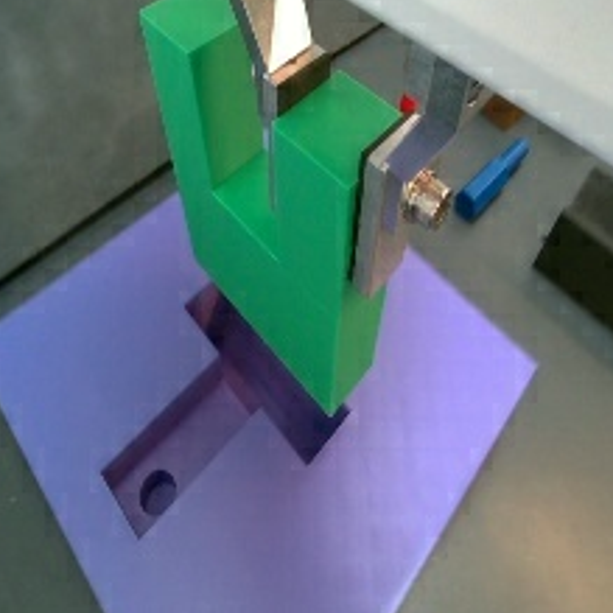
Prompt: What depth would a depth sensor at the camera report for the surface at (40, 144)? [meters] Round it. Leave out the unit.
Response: 0.33

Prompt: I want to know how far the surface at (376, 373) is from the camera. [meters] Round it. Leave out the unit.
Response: 0.25

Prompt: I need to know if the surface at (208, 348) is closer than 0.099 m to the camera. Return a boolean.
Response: False

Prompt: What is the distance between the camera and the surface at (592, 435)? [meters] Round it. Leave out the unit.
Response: 0.30

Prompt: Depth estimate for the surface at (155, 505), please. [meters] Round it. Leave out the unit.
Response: 0.23

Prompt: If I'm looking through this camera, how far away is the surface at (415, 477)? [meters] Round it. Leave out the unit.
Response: 0.22

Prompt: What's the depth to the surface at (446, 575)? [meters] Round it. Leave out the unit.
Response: 0.25

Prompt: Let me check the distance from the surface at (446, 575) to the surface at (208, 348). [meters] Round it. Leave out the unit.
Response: 0.17

